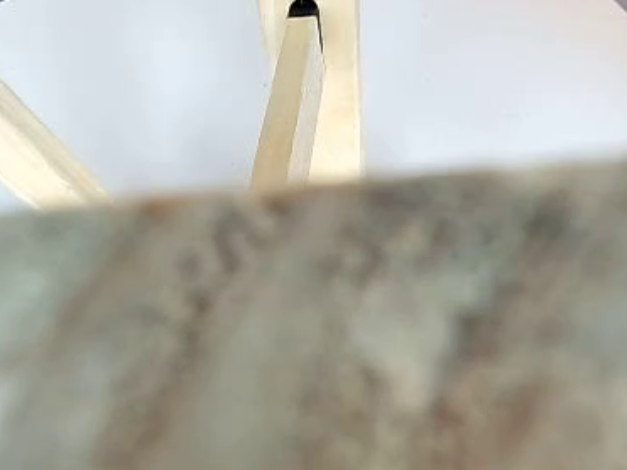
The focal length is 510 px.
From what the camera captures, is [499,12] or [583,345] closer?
[583,345]

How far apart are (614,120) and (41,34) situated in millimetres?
509

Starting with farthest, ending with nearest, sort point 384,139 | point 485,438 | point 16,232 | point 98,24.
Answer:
point 98,24, point 384,139, point 16,232, point 485,438

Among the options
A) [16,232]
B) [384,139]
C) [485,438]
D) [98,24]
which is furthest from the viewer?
[98,24]

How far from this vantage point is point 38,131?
0.562 feet

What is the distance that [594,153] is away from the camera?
270 millimetres

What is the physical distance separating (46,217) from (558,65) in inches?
12.98

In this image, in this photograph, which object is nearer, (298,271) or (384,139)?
(298,271)

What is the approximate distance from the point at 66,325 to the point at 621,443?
6.0 centimetres

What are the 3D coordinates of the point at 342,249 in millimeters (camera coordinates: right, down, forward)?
(3, 2, 61)

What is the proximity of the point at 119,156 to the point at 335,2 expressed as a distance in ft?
0.956

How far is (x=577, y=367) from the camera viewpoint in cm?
5.1

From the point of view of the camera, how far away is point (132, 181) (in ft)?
1.191

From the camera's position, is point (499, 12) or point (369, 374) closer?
point (369, 374)

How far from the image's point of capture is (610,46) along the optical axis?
0.323 m

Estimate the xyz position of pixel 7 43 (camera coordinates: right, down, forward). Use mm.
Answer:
(-309, -193, 520)

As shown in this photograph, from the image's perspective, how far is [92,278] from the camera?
0.209ft

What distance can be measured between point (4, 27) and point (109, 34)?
0.494 ft

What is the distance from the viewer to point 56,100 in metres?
0.444

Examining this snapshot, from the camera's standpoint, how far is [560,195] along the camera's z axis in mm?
65

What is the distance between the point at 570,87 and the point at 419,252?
0.991 ft

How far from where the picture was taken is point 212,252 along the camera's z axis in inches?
2.36

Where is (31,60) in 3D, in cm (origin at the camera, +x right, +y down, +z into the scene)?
(-26.9, -16.7, 49.1)
